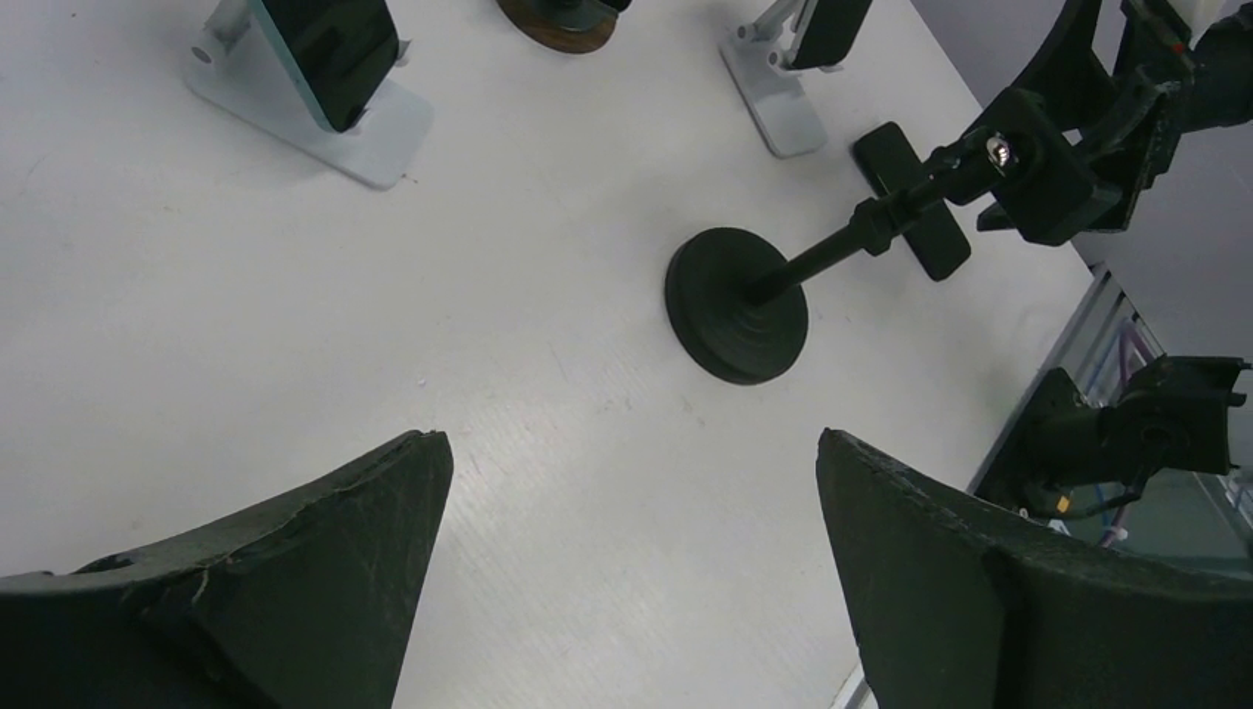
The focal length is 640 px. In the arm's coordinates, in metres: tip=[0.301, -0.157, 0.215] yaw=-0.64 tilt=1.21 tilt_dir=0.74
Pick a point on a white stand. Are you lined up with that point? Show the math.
White stand: pixel (237, 77)
Where the gripper would land if lowered vertically: (454, 497)
Error right in the picture ~ -0.129 m
Error up in the picture ~ 0.208 m
Picture right, in the arm's axes = (cos(yaw), sin(yaw)) = (cos(-0.64), sin(-0.64)) = (0.802, -0.597)
Picture up, in the arm's axes = (-sin(yaw), cos(yaw)) = (0.597, 0.802)
Move = error right * picture right + error up * picture up = -0.129 * (0.802, -0.597) + 0.208 * (0.597, 0.802) = (0.021, 0.244) m
Goal = tip + move = (0.301, -0.157) + (0.021, 0.244) = (0.322, 0.087) m
Distance to move = sqrt(0.021**2 + 0.244**2) = 0.245 m
Lined up (within 0.02 m)? 0.245 >= 0.02, so no
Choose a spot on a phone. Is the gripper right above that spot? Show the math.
Phone: pixel (333, 37)
Where the gripper would land if lowered vertically: (454, 497)
Error right in the picture ~ -0.083 m
Error up in the picture ~ 0.190 m
Picture right, in the arm's axes = (cos(yaw), sin(yaw)) = (cos(-0.64), sin(-0.64)) = (0.802, -0.597)
Picture up, in the arm's axes = (-sin(yaw), cos(yaw)) = (0.597, 0.802)
Move = error right * picture right + error up * picture up = -0.083 * (0.802, -0.597) + 0.190 * (0.597, 0.802) = (0.047, 0.202) m
Goal = tip + move = (0.301, -0.157) + (0.047, 0.202) = (0.348, 0.045) m
Distance to move = sqrt(0.047**2 + 0.202**2) = 0.207 m
Lined up (within 0.02 m)? 0.207 >= 0.02, so no
